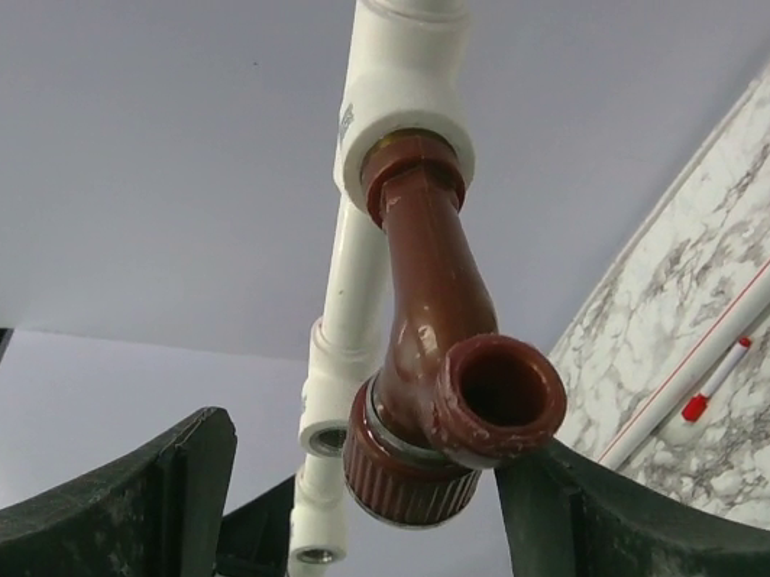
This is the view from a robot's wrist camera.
Still short of the white fitting at (x=408, y=44) after the jaws advance 4.5 centimetres straight ahead? Yes or no? Yes
Give me the side offset to the white fitting at (x=408, y=44), measured from the fingertips. (in cm) 1.5 centimetres right
